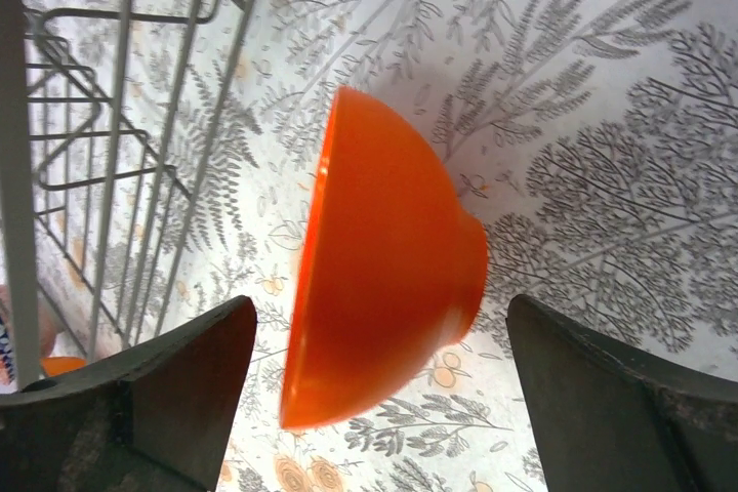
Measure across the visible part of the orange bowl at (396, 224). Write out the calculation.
Actual size ≈ 8.0 cm
Opposite edges: (368, 409), (417, 132)
Size in the image = sqrt((417 - 368)^2 + (409 - 132)^2) = 281 px
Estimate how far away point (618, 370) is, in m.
0.082
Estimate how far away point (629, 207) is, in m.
0.140
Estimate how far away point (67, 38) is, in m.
0.323
